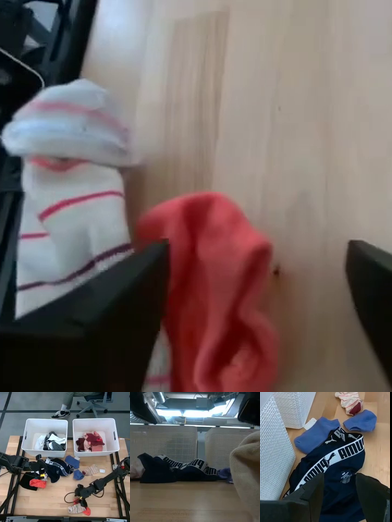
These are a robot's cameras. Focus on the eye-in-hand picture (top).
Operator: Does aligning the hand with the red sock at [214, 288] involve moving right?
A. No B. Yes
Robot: A.
